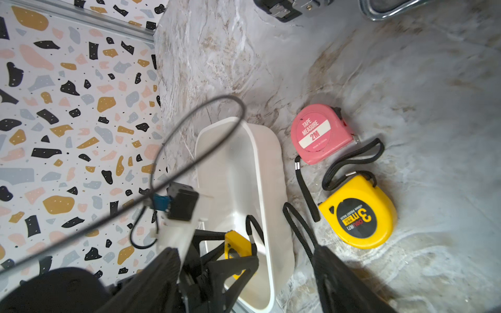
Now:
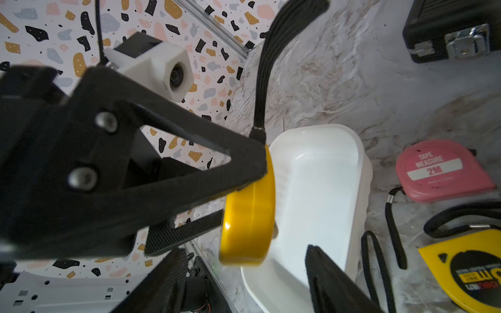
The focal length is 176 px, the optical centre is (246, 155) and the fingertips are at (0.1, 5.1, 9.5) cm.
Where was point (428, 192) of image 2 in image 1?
[315, 156]
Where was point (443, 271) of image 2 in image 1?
[333, 220]
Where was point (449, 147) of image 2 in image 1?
[319, 110]
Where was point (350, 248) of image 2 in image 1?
[268, 224]
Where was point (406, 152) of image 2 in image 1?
[294, 123]
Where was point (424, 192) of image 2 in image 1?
[313, 156]
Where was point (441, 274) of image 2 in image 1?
[333, 222]
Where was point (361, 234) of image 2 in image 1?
[281, 207]
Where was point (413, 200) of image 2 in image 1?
[309, 164]
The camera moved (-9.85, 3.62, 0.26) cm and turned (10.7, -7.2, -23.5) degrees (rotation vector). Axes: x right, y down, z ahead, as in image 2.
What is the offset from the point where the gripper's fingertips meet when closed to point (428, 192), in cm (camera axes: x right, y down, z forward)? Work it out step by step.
Same point in image 1: (315, 156)
Lens distortion: small
Corrected for the turn = (315, 156) rotated by (-10.7, 7.2, 23.5) degrees = (330, 225)
Shift in x = 330 - 428 = -98 px
Pixels from centre = 330 - 246 = 84 px
Depth = (focal length * move right - pixels from centre * move ahead) / shift = (176 * (-9.85) - 84 * 0.26) / (-98) = (-1733.6 - 21.84) / (-98) = -1755.44 / (-98) = 17.9 cm
Right of the camera: about 18.6 cm
Down from the camera: about 3.6 cm
Offset = (right, down, depth) - fingertips = (18.6, 3.6, 17.9) - (0.1, 5.1, 9.5) = (18.5, -1.5, 8.4) cm
Would the fingertips close on that exact spot? no
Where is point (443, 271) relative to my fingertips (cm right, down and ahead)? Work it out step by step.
Same point in image 1: (333, 220)
Lens distortion: small
Corrected for the turn = (333, 220) rotated by (-10.7, 7.2, 23.5) degrees = (326, 308)
Shift in x = 326 - 443 = -117 px
Pixels from centre = 326 - 246 = 80 px
Depth = (focal length * move right - pixels from centre * move ahead) / shift = (176 * (-9.85) - 80 * 0.26) / (-117) = (-1733.6 - 20.8) / (-117) = -1754.4 / (-117) = 15.0 cm
Right of the camera: about 16.8 cm
Down from the camera: about 9.3 cm
Offset = (right, down, depth) - fingertips = (16.8, 9.3, 15.0) - (0.1, 5.1, 9.5) = (16.7, 4.2, 5.5) cm
Would the fingertips close on that exact spot? no
